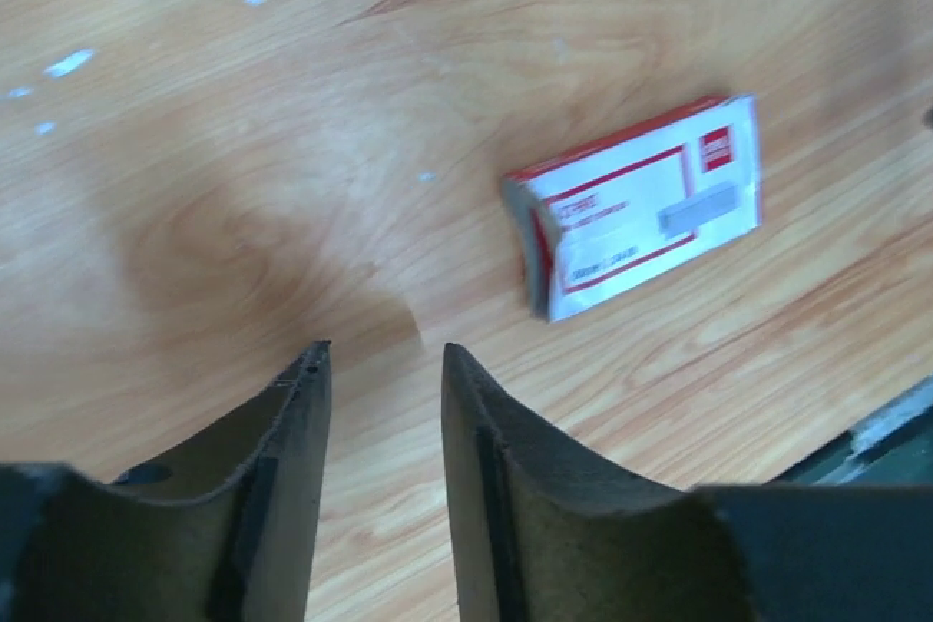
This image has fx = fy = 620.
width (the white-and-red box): 40 mm.
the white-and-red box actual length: 71 mm.
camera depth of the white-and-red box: 158 mm.
